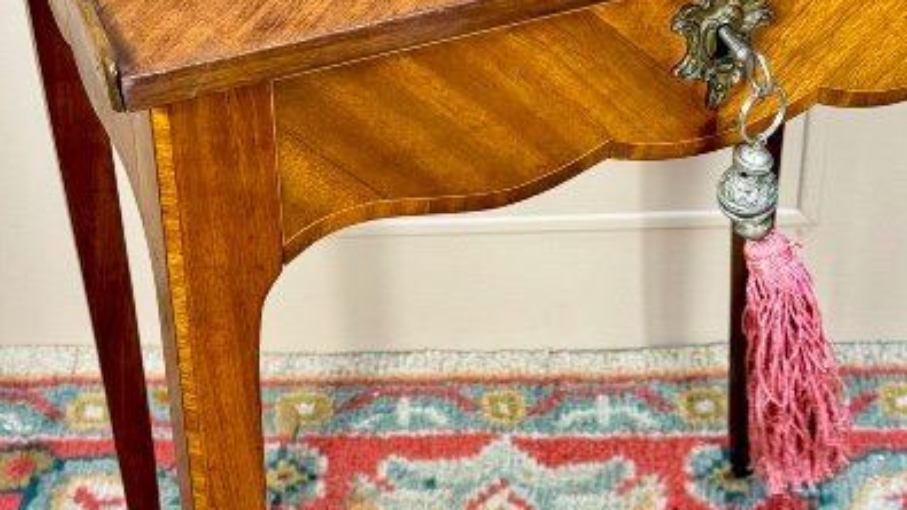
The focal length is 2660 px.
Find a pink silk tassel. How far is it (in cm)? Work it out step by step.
Position in the image: (791, 373)
Edges: (772, 235), (804, 490)
Size in the image = √((804 − 772)² + (490 − 235)²) = 257 px
Actual size ≈ 11.0 cm
Distance from the camera = focal length × actual size / size in the image = 2660 × 11.0 / 257 = 113.9 cm
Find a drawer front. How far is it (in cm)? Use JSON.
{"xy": [630, 65], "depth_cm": 104.3}
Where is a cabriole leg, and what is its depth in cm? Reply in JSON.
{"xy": [228, 497], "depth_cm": 106.2}
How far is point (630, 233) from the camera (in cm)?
166.5
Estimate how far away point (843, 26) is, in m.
1.07
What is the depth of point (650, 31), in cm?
103.5
